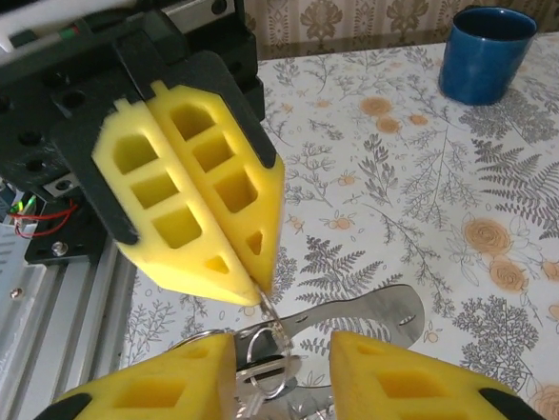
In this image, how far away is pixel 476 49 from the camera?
1.332 ft

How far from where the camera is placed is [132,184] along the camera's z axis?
0.098m

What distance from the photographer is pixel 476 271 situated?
1.033 feet

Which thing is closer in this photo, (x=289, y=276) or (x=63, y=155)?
(x=63, y=155)

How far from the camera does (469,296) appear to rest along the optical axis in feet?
0.987

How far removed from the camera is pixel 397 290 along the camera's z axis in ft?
1.005

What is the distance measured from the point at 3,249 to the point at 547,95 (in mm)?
646

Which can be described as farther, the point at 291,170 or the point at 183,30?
the point at 291,170

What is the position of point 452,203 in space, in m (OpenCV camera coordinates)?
(0.170, -0.007, 0.364)

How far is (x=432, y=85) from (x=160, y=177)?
1.600 feet

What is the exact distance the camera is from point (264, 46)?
2.062 feet

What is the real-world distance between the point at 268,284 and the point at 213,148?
0.136ft

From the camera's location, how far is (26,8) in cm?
10.6

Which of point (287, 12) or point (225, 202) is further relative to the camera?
point (287, 12)

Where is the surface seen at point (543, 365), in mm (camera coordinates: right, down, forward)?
(189, 111, 264)

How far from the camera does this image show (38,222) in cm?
36.7

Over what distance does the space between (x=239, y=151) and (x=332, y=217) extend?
0.266 meters

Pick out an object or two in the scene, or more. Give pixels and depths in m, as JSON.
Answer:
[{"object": "flat silvery key", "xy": [376, 313], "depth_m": 0.294}]
